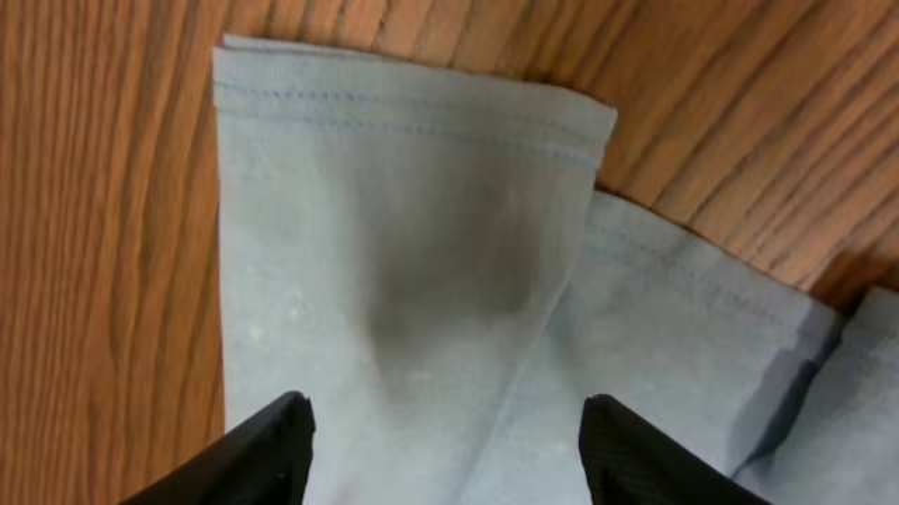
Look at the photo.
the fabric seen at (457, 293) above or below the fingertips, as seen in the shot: above
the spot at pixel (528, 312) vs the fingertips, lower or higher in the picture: higher
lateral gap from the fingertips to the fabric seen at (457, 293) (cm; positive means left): -0.3
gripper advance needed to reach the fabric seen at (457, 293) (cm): 4.4
